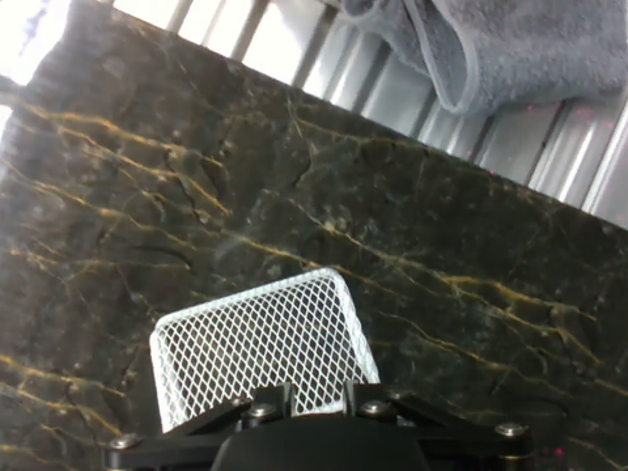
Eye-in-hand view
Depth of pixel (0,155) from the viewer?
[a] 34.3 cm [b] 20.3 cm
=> a
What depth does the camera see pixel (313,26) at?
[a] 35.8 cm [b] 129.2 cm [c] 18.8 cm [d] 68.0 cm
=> a
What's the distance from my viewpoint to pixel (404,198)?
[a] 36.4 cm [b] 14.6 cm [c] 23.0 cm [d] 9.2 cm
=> a
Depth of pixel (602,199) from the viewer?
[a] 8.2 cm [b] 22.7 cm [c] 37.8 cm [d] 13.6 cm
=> c
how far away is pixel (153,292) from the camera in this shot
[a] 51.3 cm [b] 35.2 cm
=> b
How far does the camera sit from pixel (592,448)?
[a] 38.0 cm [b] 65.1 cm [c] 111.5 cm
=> a
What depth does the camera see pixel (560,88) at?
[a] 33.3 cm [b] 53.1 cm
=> a
